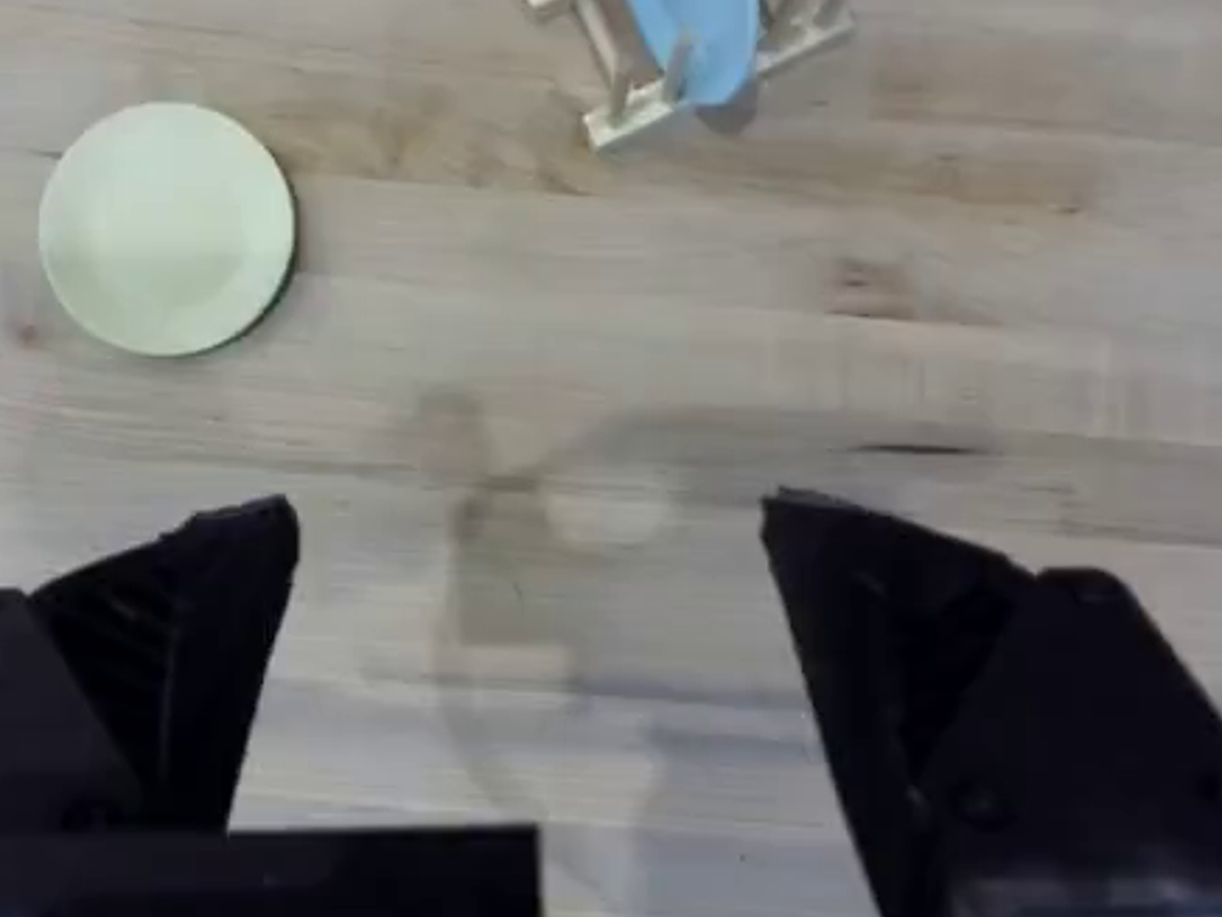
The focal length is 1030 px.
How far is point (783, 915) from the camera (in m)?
0.455
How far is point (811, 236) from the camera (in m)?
0.466
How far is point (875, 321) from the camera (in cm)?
46.4
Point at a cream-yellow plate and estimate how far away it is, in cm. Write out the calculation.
Pixel: (163, 222)
Edge pixels: (40, 229), (292, 229)
Size in the image = 292 - 40 = 252 px
True size ≈ 11.5 cm
Depth = focal length × true size / size in the image = 1030 × 11.5 / 252 = 47.0 cm
